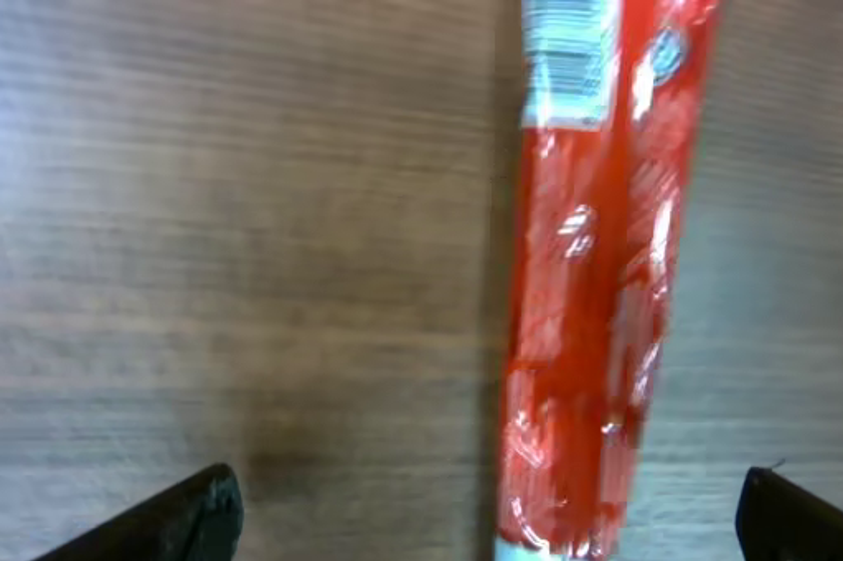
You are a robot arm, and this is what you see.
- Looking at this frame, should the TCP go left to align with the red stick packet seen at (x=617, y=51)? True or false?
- false
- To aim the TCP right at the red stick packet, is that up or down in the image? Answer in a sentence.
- As shown by the wrist cam, the gripper reaches the red stick packet in aim by moving up.
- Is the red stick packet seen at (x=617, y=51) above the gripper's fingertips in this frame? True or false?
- True.
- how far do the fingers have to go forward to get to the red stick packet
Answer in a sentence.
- Measured along the approach axis, the fingertips are short of the red stick packet by 3.0 centimetres.
